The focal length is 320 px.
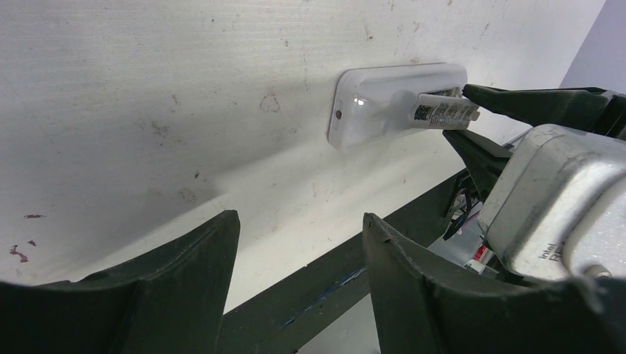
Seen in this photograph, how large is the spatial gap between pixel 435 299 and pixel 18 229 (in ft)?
0.443

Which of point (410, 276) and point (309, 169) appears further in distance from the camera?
point (309, 169)

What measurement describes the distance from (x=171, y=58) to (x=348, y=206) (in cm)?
17.9

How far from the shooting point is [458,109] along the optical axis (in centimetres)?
22.6

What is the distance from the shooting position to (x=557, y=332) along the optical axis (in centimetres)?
3.6

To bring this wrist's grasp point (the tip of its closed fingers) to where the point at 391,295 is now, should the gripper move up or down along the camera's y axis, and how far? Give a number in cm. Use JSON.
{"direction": "down", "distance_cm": 1.8}

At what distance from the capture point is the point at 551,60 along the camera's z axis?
455mm

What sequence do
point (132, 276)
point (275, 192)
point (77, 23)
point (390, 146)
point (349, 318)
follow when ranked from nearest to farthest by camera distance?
point (132, 276) < point (77, 23) < point (275, 192) < point (390, 146) < point (349, 318)

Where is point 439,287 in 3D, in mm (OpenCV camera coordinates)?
(26, 21, 63)

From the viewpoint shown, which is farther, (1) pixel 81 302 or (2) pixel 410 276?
(2) pixel 410 276

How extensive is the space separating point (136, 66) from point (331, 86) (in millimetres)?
101

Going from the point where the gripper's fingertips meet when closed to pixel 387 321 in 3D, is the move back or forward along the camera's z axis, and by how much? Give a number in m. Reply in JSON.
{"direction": "back", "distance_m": 0.049}

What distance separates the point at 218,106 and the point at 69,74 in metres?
0.053

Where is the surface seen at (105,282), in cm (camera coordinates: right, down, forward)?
(-4.3, 2.1, 6.6)

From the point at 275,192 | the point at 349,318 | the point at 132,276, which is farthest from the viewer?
the point at 349,318

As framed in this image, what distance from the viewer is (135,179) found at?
0.129 m

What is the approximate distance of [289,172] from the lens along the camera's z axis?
191 mm

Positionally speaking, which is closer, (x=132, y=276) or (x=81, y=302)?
(x=81, y=302)

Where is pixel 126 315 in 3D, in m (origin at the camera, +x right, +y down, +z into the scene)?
(-0.035, 0.026, 0.060)

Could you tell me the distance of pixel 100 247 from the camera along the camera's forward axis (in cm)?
13.4

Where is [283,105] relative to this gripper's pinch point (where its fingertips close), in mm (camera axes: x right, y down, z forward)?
(-9, -55, 13)

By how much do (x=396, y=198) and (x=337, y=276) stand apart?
9.8 centimetres

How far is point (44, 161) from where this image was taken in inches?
4.14

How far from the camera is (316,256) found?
0.267 metres

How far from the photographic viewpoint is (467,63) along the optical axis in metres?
0.279

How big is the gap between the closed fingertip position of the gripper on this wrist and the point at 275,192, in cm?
4.6

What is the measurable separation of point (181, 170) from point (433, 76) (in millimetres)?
171
